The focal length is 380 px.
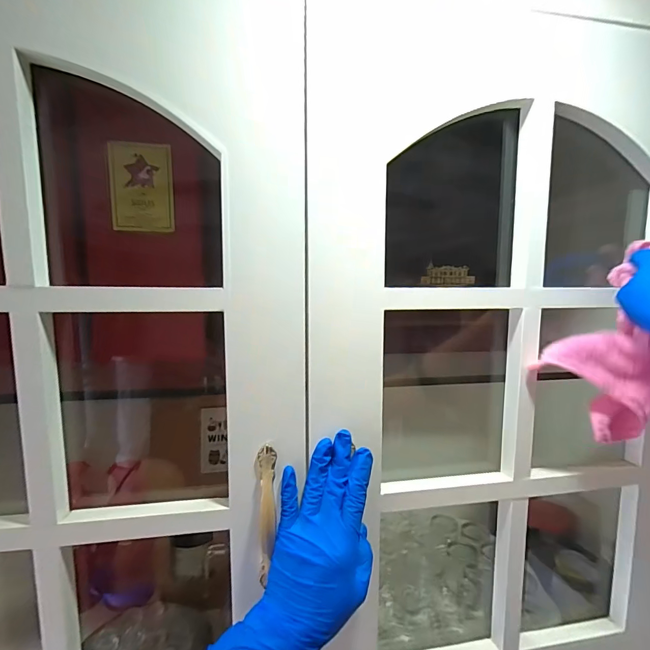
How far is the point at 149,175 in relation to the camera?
1.532ft

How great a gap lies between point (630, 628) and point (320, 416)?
471 millimetres

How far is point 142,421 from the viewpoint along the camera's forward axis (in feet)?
1.671

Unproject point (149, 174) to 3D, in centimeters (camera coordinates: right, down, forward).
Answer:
(-21.1, -18.0, 46.6)

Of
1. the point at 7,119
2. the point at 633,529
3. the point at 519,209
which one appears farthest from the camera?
the point at 633,529

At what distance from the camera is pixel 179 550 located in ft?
1.844

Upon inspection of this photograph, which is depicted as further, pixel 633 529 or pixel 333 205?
pixel 633 529

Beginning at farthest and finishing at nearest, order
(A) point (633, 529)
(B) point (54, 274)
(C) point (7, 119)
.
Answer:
(A) point (633, 529), (B) point (54, 274), (C) point (7, 119)

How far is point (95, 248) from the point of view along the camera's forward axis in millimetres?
474

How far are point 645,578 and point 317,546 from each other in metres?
0.416

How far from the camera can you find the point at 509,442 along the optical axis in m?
0.401

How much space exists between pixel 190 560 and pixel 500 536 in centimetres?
44.2

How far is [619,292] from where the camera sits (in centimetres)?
36.1

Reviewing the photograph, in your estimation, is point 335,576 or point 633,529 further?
point 633,529

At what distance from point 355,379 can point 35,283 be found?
0.278 m

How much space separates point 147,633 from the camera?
0.461 metres

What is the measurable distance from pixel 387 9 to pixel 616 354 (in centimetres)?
41.4

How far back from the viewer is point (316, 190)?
0.335 metres

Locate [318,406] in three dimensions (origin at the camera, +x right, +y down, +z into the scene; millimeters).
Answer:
(-5, 78, 355)

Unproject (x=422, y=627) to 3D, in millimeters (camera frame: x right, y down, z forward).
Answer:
(135, 417, 509)

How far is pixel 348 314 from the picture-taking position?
0.352m

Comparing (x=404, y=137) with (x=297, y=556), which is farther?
(x=404, y=137)

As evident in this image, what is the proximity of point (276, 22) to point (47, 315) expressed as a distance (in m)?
0.354
